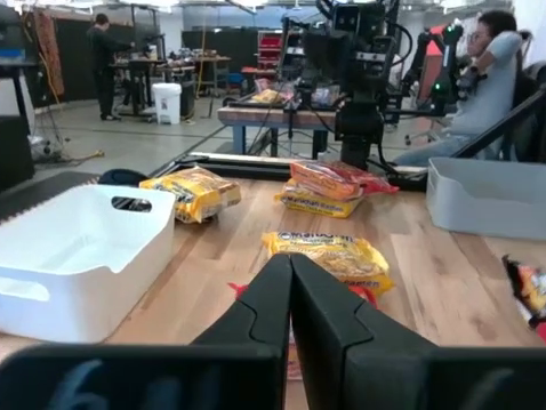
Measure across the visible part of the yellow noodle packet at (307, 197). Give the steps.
Actual size ≈ 12.1 cm
Opposite edges: (282, 191), (353, 210)
Apparent size = √((353 − 282)² + (210 − 191)²) = 73 px
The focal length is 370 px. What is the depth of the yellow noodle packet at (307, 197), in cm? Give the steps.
Depth = focal length × actual size ÷ apparent size = 370 × 12.1 ÷ 73 = 61.3 cm
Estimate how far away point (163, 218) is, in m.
0.437
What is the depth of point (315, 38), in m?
0.507
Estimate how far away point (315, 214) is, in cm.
61.8
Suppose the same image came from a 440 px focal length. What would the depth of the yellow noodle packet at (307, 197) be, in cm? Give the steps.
Depth = focal length × actual size ÷ apparent size = 440 × 12.1 ÷ 73 = 72.9 cm
